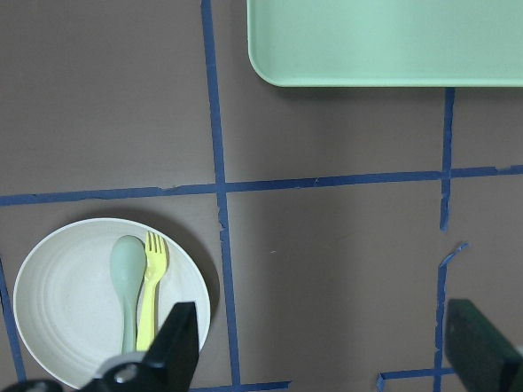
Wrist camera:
> If the gripper wants to steer clear of the fork at (x=156, y=254), which way should it move laterally?
right
> To line up sideways with the plate at (x=67, y=312), should the gripper move to the left or to the right?
left
> Should the gripper move up or down in the image if it needs to get away from the plate at (x=67, y=312)?
up
> Does pushing the gripper 100 mm ahead make its fingertips undershoot the plate at (x=67, y=312)? (Y/N)
Y
> Suppose the gripper extends 100 mm forward. Do the fingertips end up beyond the point level with the fork at (x=156, y=254)? (Y/N)
N
